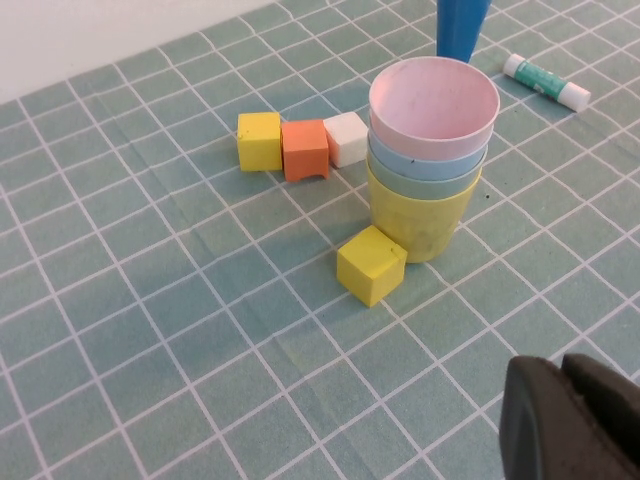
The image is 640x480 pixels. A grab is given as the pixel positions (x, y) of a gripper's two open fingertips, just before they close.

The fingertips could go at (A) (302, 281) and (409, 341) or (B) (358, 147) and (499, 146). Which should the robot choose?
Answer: B

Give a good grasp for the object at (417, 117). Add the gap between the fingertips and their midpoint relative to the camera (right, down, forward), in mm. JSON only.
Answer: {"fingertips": [[357, 124], [500, 143]], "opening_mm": 90, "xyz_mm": [67, -72, 384]}

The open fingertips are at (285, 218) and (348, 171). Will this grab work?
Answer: No

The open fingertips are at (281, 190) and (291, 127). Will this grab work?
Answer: Yes

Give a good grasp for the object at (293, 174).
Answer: [[232, 158], [331, 146]]

